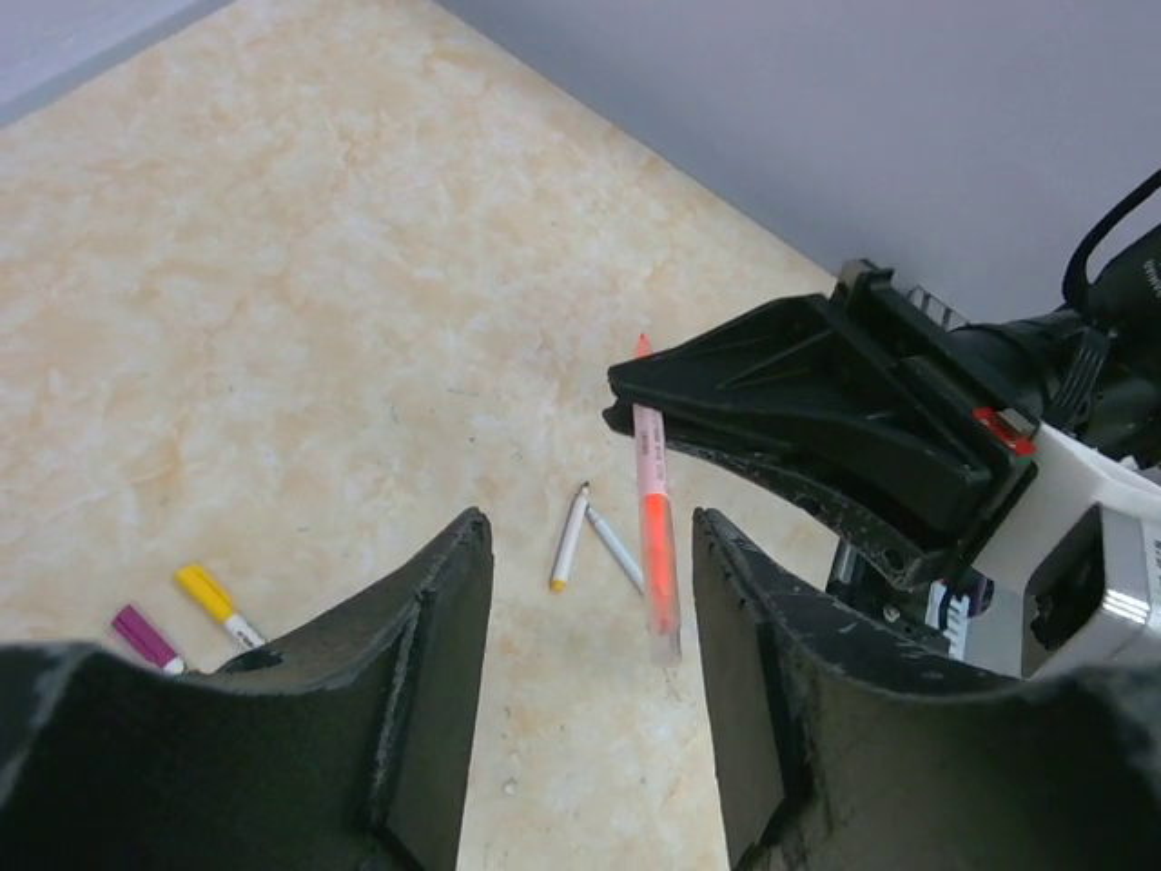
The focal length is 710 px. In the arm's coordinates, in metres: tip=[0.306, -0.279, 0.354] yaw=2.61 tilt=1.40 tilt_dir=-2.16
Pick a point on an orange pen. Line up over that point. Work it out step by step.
Orange pen: pixel (659, 557)
Where the gripper would land: (434, 731)
Offset right in the picture ≈ 0.032 m
Offset up in the picture ≈ 0.012 m
Picture right, in the arm's axes = (cos(yaw), sin(yaw)) = (cos(2.61), sin(2.61)) = (-0.862, 0.507)
Picture up, in the arm's axes = (-sin(yaw), cos(yaw)) = (-0.507, -0.862)
Move = offset right × picture right + offset up × picture up = 0.032 × (-0.862, 0.507) + 0.012 × (-0.507, -0.862) = (-0.034, 0.006) m
New position = tip + move = (0.306, -0.279) + (-0.034, 0.006) = (0.272, -0.273) m
Distance to move = √((-0.034)² + 0.006²) = 0.035 m
Lined up to begin with (within 0.02 m)? 0.035 ≥ 0.02, so no
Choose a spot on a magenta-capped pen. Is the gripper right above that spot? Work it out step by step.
Magenta-capped pen: pixel (131, 625)
Where the gripper would land: (434, 731)
Offset right in the picture ≈ -0.173 m
Offset up in the picture ≈ 0.043 m
Picture right, in the arm's axes = (cos(yaw), sin(yaw)) = (cos(2.61), sin(2.61)) = (-0.862, 0.507)
Picture up, in the arm's axes = (-sin(yaw), cos(yaw)) = (-0.507, -0.862)
Move = offset right × picture right + offset up × picture up = -0.173 × (-0.862, 0.507) + 0.043 × (-0.507, -0.862) = (0.127, -0.125) m
New position = tip + move = (0.306, -0.279) + (0.127, -0.125) = (0.433, -0.404) m
Distance to move = √(0.127² + (-0.125)²) = 0.178 m
Lined up (within 0.02 m)? 0.178 ≥ 0.02, so no
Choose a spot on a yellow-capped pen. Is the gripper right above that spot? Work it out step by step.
Yellow-capped pen: pixel (195, 579)
Where the gripper would land: (434, 731)
Offset right in the picture ≈ -0.148 m
Offset up in the picture ≈ 0.073 m
Picture right, in the arm's axes = (cos(yaw), sin(yaw)) = (cos(2.61), sin(2.61)) = (-0.862, 0.507)
Picture up, in the arm's axes = (-sin(yaw), cos(yaw)) = (-0.507, -0.862)
Move = offset right × picture right + offset up × picture up = -0.148 × (-0.862, 0.507) + 0.073 × (-0.507, -0.862) = (0.091, -0.138) m
New position = tip + move = (0.306, -0.279) + (0.091, -0.138) = (0.397, -0.417) m
Distance to move = √(0.091² + (-0.138)²) = 0.165 m
Lined up (within 0.02 m)? 0.165 ≥ 0.02, so no
